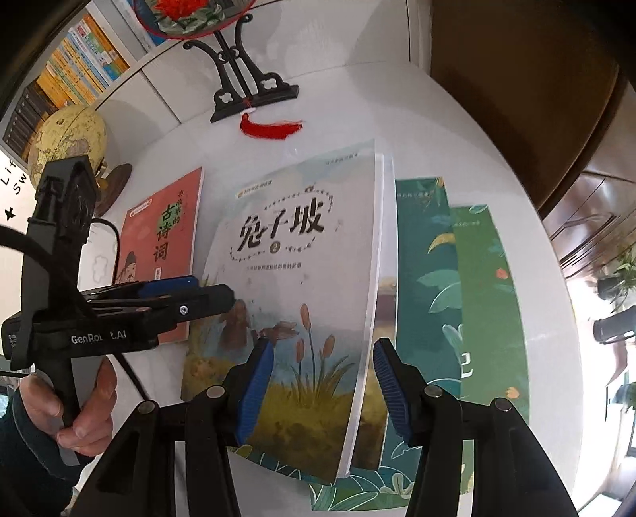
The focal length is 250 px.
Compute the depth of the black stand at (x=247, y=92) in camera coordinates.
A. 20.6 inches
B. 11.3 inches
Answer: B.
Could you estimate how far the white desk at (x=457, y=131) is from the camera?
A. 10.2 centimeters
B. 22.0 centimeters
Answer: B.
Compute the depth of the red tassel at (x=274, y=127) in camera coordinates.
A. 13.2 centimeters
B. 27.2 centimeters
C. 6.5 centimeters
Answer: B.
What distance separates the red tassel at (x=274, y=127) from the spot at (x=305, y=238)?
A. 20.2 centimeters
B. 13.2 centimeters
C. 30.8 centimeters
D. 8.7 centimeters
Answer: A.
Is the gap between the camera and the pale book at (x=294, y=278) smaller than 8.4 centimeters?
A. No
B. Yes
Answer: A.
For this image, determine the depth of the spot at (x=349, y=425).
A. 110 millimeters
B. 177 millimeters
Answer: A.
